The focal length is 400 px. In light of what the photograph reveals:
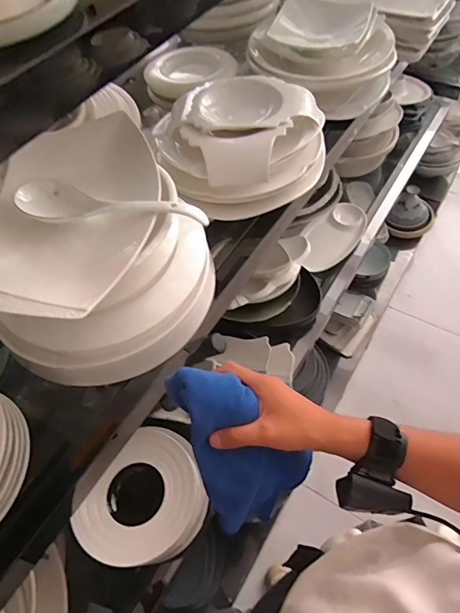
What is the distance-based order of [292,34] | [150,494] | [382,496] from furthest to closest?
[292,34], [150,494], [382,496]

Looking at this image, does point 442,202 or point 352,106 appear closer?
point 352,106

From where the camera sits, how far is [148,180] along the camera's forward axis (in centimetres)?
51.1

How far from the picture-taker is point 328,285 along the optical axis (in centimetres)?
112.0

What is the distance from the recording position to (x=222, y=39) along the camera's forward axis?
1.09m

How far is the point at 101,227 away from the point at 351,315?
1.12 metres

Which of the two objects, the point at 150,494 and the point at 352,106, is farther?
the point at 352,106

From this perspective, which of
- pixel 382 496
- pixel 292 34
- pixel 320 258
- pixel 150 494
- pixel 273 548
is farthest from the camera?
pixel 273 548

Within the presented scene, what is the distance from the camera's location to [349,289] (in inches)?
56.77

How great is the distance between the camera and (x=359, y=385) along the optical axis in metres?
1.61

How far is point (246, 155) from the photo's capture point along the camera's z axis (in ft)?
2.05

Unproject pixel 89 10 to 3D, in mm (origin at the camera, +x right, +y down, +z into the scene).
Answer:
(-159, -335, 452)

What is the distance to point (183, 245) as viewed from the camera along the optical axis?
645 millimetres

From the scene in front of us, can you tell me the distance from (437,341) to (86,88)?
173.9cm

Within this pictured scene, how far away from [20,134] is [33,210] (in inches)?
51.61

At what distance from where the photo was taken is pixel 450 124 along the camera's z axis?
1.94 metres

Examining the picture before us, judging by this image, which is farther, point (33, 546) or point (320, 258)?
point (320, 258)

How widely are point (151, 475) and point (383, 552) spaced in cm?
38.5

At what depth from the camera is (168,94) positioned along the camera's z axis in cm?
85.4

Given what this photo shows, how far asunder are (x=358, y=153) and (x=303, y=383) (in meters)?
0.74

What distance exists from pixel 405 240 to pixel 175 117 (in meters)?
1.32

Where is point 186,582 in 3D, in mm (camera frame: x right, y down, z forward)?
(-122, 774, 1121)

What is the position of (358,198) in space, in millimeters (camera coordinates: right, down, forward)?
(550, -462, 1711)
